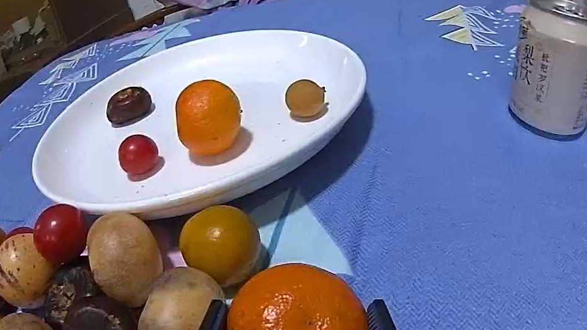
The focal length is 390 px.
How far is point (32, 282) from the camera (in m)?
0.161
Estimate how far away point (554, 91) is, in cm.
20.1
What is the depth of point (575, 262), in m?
0.153
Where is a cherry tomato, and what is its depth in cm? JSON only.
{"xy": [138, 153], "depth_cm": 22.7}
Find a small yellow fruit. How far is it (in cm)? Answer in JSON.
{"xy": [305, 97], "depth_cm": 24.6}
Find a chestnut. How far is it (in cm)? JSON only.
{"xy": [129, 105], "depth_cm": 29.2}
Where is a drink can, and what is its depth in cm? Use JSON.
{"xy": [556, 67], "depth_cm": 19.0}
